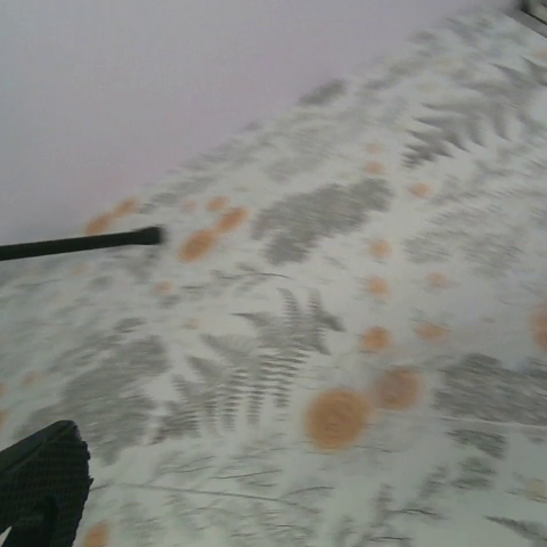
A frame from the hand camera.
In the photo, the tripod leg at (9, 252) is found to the left of the gripper.
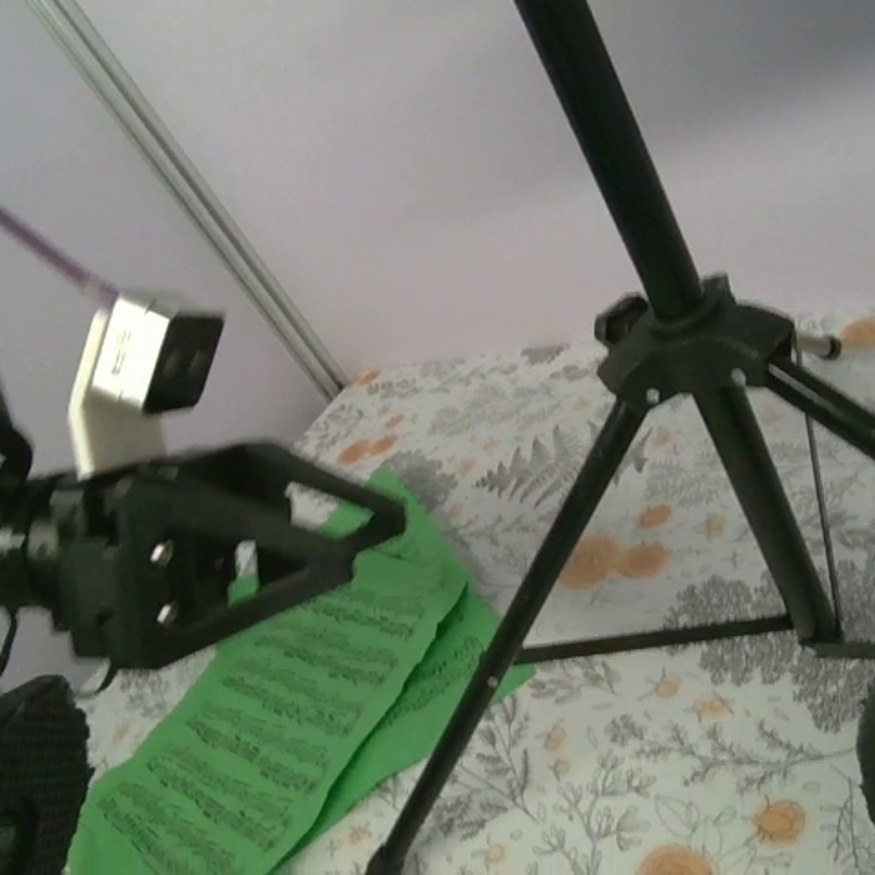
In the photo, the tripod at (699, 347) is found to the right of the gripper.
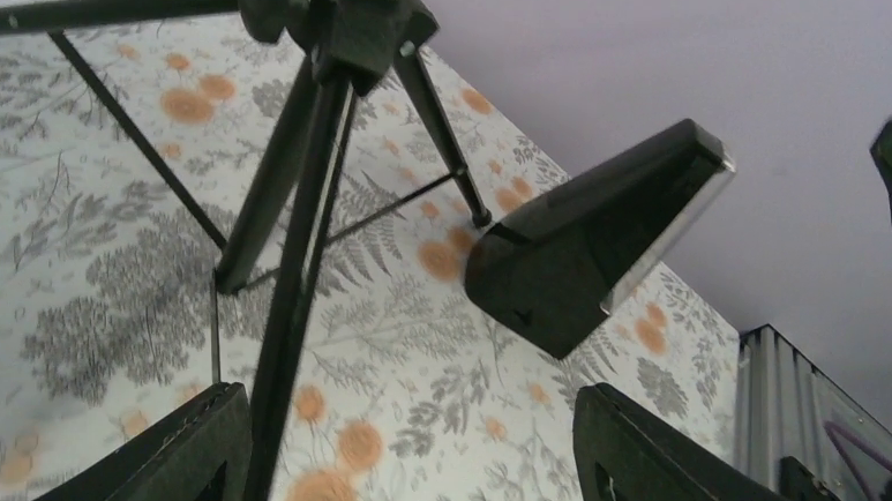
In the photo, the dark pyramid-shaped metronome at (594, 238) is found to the right of the gripper.
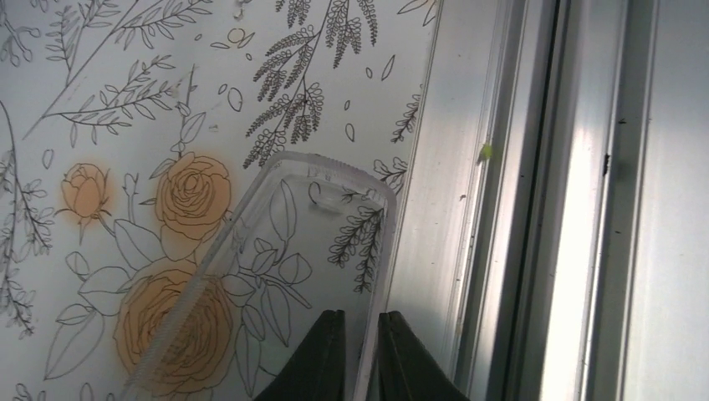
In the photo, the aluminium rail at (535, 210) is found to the right of the gripper.
